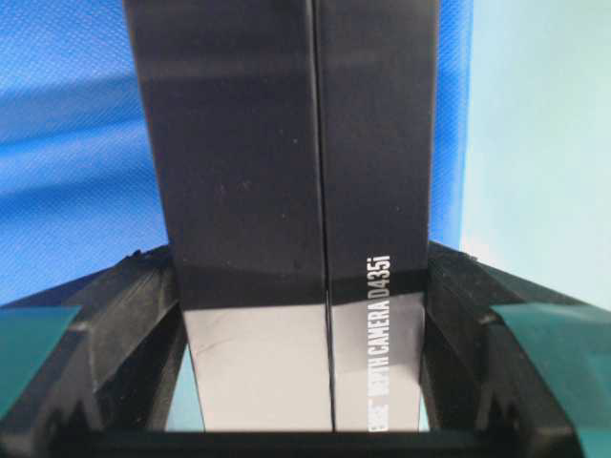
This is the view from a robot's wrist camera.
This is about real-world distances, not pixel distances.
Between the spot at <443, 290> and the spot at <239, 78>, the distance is 6.1 cm.
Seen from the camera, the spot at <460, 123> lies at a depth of 20.5 cm.
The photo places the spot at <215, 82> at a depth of 11.4 cm.
